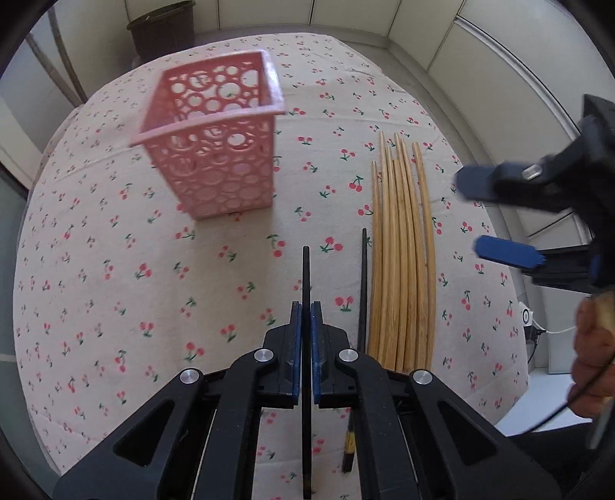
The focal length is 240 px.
What's the z-distance of point [502, 297] from the camera? Use cm.
=> 18.4
What's the range from the camera to the pink perforated holder? Use cm.
=> 10.4
